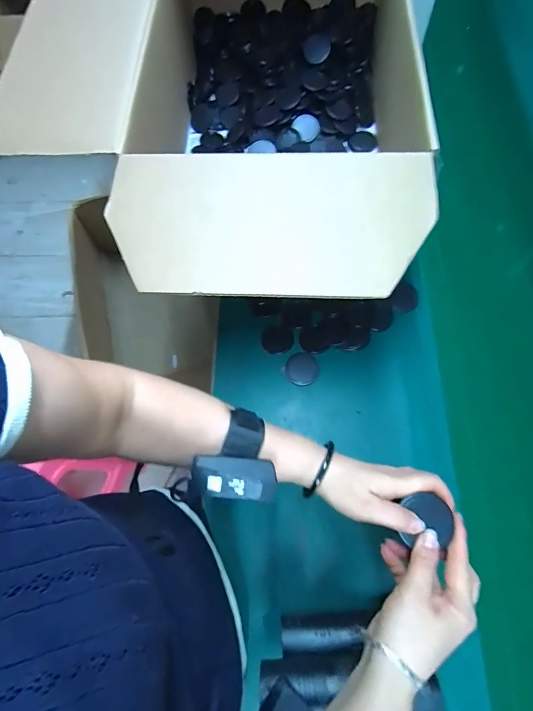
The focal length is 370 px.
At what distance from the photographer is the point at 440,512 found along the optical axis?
348mm

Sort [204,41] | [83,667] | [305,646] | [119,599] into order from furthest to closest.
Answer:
[204,41] > [305,646] > [119,599] > [83,667]

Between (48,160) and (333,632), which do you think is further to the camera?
(48,160)

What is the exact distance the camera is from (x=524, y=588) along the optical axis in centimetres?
125.6

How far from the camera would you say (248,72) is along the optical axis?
2.502ft

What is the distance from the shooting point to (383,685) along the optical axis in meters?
0.273

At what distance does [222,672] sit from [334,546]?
0.195 m

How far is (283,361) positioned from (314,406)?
0.085 meters

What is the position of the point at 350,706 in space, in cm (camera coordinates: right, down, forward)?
(6.2, 25.6, 26.8)

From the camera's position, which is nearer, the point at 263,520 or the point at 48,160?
the point at 263,520

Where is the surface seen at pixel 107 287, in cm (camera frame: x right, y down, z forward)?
(-51.2, -21.8, 118.4)

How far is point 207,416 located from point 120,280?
0.990 metres

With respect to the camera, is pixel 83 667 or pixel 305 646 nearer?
pixel 83 667

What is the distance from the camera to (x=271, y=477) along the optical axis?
1.015 ft

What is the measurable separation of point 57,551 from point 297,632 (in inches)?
14.63

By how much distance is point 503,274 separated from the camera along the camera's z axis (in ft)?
3.832

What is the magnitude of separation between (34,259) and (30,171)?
17.06 inches

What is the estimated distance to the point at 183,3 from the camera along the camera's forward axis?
2.485 ft

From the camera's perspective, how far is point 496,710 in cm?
108.1

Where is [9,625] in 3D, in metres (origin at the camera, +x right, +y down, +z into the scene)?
(-0.090, 0.095, 0.129)

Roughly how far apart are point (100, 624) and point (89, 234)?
4.184ft

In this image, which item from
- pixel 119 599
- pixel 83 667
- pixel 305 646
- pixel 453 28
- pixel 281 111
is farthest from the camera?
pixel 453 28

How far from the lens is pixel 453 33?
1221 mm
